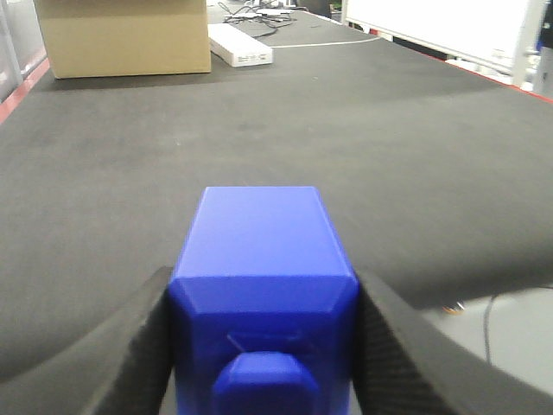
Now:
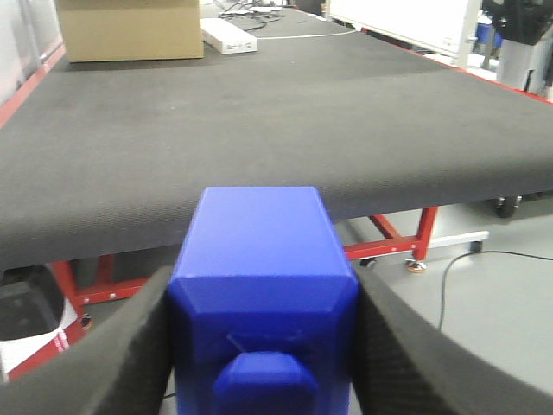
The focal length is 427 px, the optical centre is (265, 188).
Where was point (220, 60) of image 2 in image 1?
[231, 75]
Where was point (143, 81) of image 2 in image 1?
[141, 105]
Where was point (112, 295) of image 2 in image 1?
hidden
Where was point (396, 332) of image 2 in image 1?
on the gripper
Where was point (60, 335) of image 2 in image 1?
out of view
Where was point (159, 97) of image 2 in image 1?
[161, 127]
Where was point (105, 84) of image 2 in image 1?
[96, 108]
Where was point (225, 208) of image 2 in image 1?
moved
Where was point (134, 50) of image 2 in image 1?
[131, 64]
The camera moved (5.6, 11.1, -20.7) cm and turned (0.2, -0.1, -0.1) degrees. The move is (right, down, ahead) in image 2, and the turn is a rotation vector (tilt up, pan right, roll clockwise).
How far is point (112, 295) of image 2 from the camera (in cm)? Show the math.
In image 1: hidden, so can't triangulate
Depth ≈ 144.0 cm
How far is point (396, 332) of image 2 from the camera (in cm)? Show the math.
In image 1: it moves with the camera, so can't triangulate
Depth ≈ 8.6 cm
